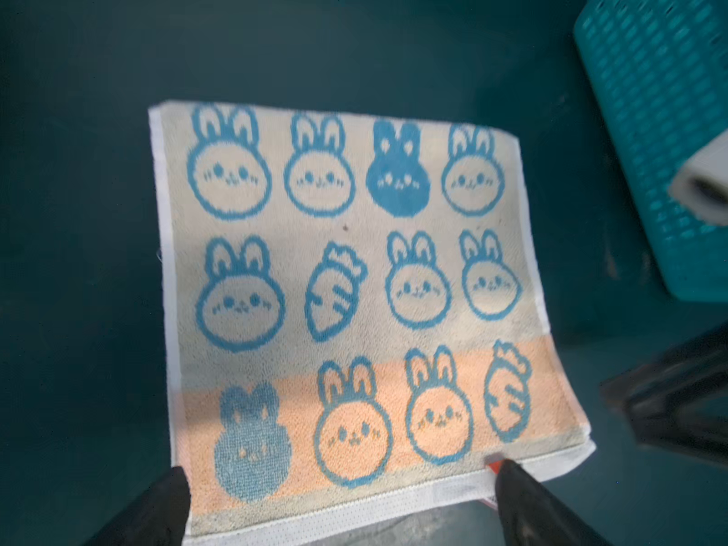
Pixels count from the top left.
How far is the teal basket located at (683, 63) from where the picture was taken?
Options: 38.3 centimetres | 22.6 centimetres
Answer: 22.6 centimetres
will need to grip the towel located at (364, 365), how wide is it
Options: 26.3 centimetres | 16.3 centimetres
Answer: 26.3 centimetres
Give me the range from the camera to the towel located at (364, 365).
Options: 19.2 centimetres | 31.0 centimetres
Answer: 19.2 centimetres
